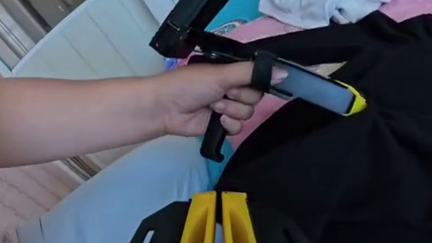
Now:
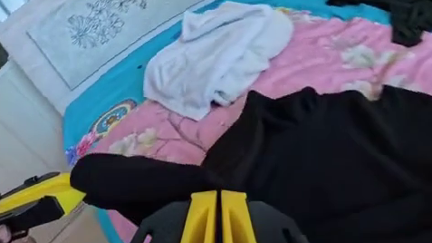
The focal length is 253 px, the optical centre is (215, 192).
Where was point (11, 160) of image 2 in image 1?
[106, 72]
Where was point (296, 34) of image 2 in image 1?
out of view
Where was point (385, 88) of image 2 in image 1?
out of view
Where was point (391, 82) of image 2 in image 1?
out of view
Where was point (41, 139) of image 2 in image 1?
[139, 56]
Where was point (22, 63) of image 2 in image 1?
out of view
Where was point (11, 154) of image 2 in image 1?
[107, 66]
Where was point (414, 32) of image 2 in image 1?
out of view
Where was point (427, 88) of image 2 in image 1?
out of view
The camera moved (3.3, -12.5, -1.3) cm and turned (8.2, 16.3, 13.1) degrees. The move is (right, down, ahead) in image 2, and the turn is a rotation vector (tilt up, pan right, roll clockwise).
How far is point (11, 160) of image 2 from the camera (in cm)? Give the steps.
Match in image 1: (106, 72)
Lens distortion: too large to triangulate
Estimated depth ~ 101.9 cm
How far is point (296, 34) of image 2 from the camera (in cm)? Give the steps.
Match in image 1: out of view, so can't triangulate
Estimated depth ~ 57.3 cm
